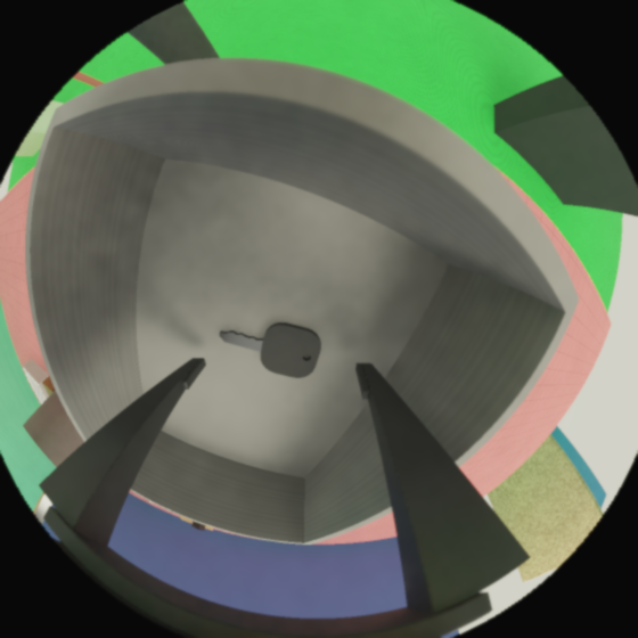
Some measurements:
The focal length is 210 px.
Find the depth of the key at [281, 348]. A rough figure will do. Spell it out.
Ninety-seven millimetres.
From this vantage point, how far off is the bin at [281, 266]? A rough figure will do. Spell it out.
Eighty-six millimetres.
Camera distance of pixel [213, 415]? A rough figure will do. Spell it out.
One hundred twenty millimetres.
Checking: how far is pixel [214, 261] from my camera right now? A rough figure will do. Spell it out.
Eighty-four millimetres.
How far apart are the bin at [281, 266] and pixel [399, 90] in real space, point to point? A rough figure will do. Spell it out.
One thousand one hundred eight millimetres.
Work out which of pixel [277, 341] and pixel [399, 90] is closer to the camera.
Pixel [277, 341].
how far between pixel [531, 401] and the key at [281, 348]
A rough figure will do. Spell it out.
Two hundred seventy-six millimetres.
